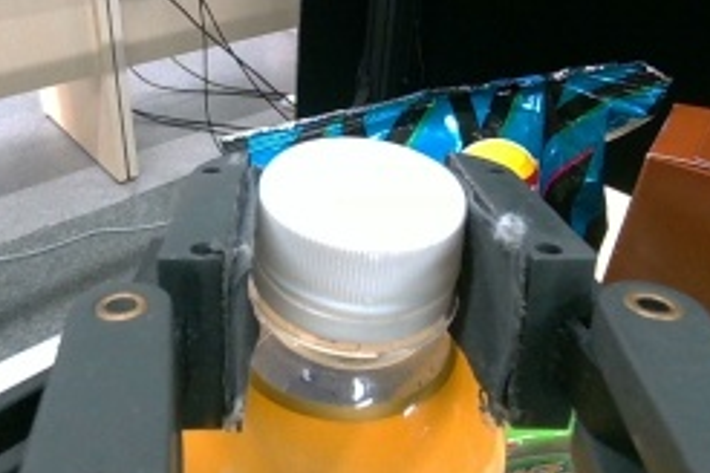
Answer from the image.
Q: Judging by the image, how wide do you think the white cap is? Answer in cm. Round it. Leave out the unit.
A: 3
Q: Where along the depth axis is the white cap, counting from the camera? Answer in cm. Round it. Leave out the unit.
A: 9
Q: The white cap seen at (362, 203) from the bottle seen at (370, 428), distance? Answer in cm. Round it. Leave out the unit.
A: 3
